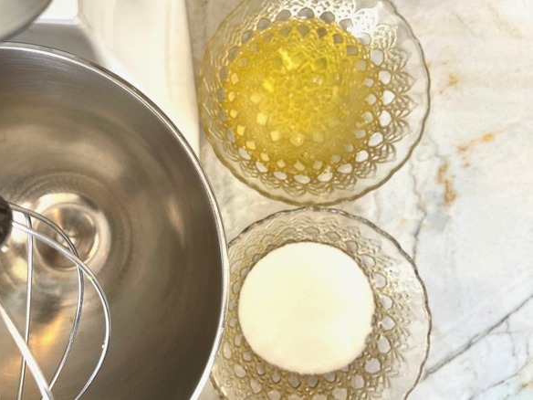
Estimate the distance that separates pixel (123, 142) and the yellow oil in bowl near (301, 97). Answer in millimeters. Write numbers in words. one hundred twenty-seven millimetres
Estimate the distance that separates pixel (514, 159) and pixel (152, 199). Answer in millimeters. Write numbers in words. two hundred eighteen millimetres
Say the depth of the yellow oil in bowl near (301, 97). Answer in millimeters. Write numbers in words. four hundred ninety-five millimetres
